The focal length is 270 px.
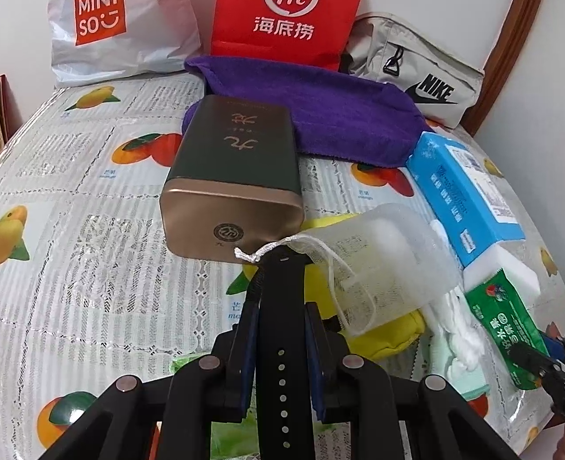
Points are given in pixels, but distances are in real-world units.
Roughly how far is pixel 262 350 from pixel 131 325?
0.094 metres

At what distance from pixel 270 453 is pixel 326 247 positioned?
108 millimetres

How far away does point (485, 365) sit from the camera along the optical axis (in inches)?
6.67

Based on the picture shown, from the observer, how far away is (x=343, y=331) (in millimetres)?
133

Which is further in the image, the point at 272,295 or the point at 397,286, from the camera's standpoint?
the point at 397,286

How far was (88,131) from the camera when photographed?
23.8 cm

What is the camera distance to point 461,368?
0.153m

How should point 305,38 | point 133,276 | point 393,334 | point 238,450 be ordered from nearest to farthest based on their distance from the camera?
point 238,450 → point 393,334 → point 133,276 → point 305,38

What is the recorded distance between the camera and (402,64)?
408mm

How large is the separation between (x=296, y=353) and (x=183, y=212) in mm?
95

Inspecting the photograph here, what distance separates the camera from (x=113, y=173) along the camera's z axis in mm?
209

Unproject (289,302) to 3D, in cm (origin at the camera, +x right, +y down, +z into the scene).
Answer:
(0.3, 3.1, 11.5)

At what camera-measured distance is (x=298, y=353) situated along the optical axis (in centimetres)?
9.3

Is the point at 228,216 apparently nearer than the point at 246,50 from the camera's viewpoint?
Yes

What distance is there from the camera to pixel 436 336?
0.481 feet

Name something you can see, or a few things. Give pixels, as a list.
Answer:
- white mesh drawstring pouch (385, 261)

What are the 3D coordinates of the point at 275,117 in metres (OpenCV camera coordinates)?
(-0.005, -0.087, 0.198)

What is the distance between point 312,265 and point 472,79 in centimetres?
63.6
